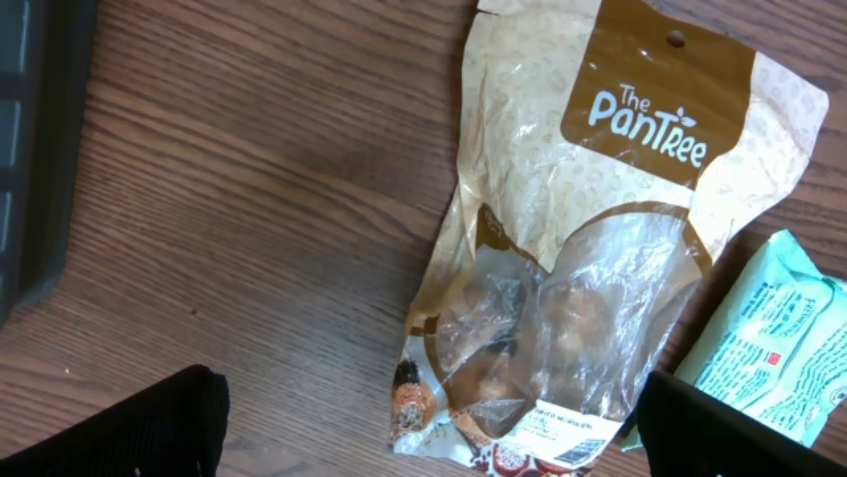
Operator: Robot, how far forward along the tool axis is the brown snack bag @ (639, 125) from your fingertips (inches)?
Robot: approx. 3.5in
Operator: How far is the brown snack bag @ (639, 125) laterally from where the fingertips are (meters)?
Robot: right by 0.080m
